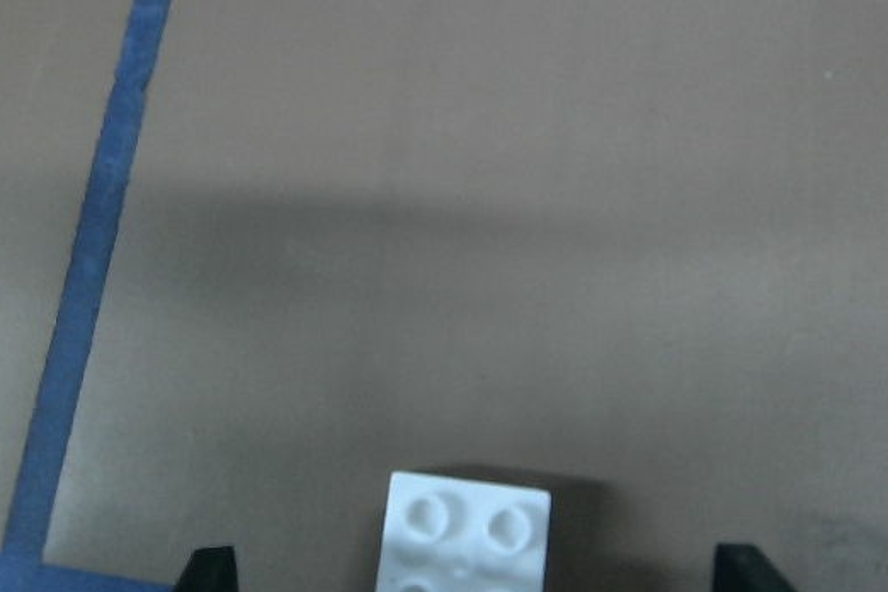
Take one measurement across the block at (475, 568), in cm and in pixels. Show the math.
Physical size ≈ 3.2 cm
Endpoints: (381, 556), (543, 577)
Size in the image = √((543 - 381)² + (577 - 556)²) = 163 px
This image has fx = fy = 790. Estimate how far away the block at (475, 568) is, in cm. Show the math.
Distance = focal length × physical size / size in the image = 790 × 3.2 / 163 = 15.5 cm
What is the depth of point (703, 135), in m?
0.191
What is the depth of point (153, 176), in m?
0.199
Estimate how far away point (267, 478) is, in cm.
18.1
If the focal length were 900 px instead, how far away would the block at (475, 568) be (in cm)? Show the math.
Distance = focal length × physical size / size in the image = 900 × 3.2 / 163 = 17.7 cm
